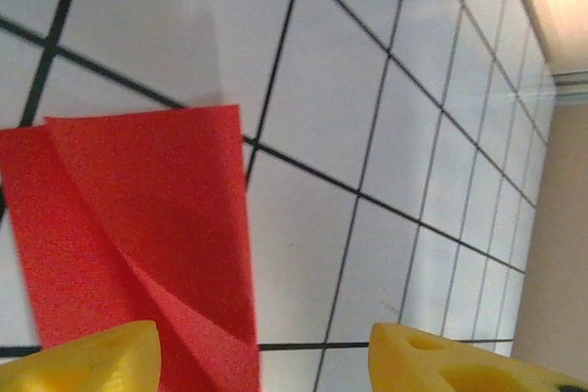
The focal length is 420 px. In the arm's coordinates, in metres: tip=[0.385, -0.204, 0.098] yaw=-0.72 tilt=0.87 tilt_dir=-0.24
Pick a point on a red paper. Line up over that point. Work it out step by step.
Red paper: at (127, 203)
Spot straight below the gripper: (93, 268)
Gap right in the image: about 0.014 m
Gap up in the image: about 0.023 m
Image right, in the arm's axes = (cos(yaw), sin(yaw)) = (cos(-0.72), sin(-0.72)) = (0.752, -0.659)
Image up, in the arm's axes = (-sin(yaw), cos(yaw)) = (0.659, 0.752)
Move = gap right * image right + gap up * image up = 0.014 * (0.752, -0.659) + 0.023 * (0.659, 0.752) = (0.026, 0.008) m
Goal = tip + move = (0.385, -0.204) + (0.026, 0.008) = (0.411, -0.196) m
Distance to move = sqrt(0.026^2 + 0.008^2) = 0.027 m
Lined up already (within 0.02 m)? 0.027 >= 0.02, so no
